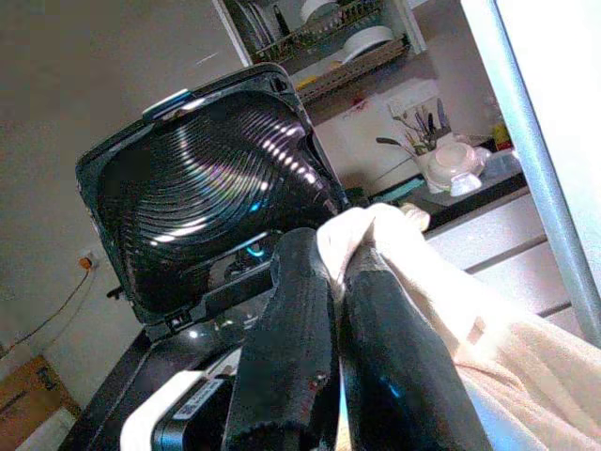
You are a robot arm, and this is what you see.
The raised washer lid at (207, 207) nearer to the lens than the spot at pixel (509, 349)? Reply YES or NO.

NO

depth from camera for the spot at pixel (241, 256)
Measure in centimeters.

about 73 cm

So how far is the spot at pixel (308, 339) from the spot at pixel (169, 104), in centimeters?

about 71 cm

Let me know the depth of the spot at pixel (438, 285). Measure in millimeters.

about 98 mm

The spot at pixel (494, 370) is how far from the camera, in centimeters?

about 10 cm

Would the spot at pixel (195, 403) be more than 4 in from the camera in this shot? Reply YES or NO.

YES

